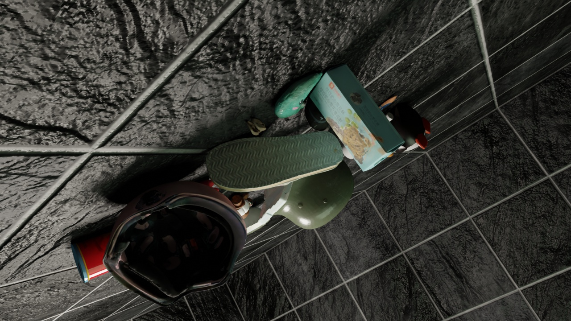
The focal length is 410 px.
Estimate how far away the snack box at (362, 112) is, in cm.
69.9
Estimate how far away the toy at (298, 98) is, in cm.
69.1
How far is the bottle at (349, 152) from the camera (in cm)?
117.9
